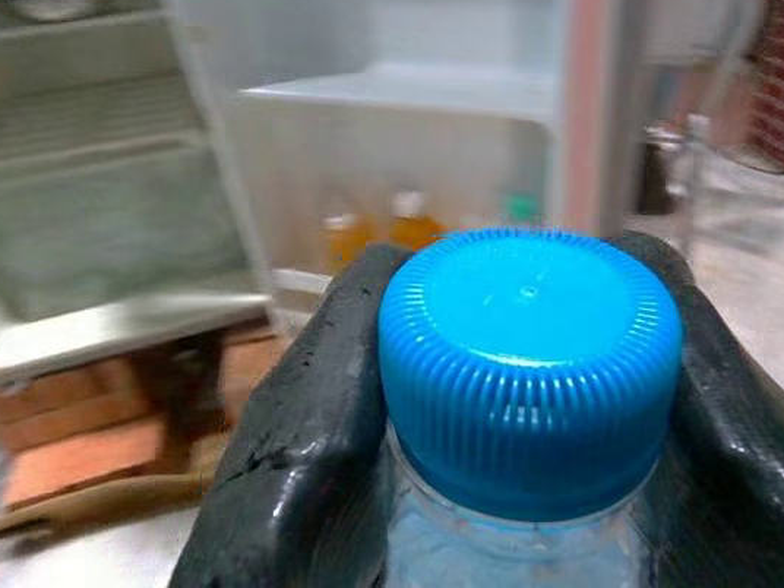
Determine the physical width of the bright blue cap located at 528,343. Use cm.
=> 3.1 cm
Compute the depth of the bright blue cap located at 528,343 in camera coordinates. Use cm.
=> 6.0 cm
